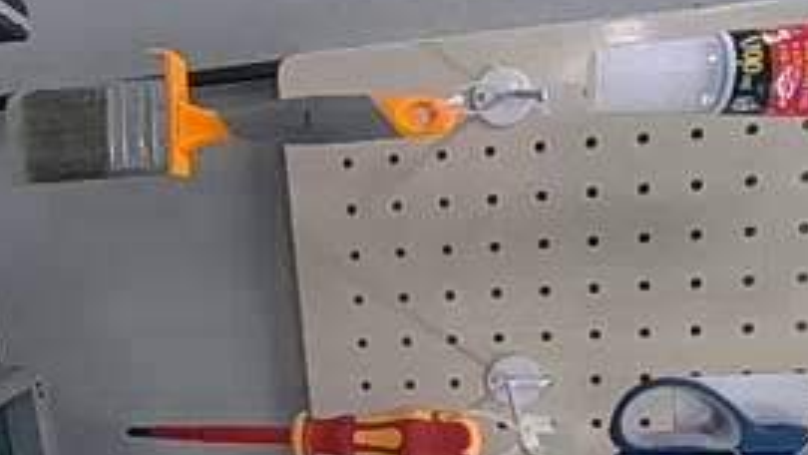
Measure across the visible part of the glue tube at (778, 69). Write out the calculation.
Physical size ~ 3.5 cm
Edge pixels: (778, 28), (778, 115)
Apparent size = 115 - 28 = 87 px
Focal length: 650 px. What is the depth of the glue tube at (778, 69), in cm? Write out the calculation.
Distance from the camera = focal length * physical size / apparent size = 650 * 3.5 / 87 = 26.1 cm
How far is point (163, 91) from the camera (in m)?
0.33
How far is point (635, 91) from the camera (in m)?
0.28
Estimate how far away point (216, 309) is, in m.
0.47
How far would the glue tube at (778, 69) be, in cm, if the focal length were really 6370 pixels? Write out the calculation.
Distance from the camera = focal length * physical size / apparent size = 6370 * 3.5 / 87 = 256.3 cm
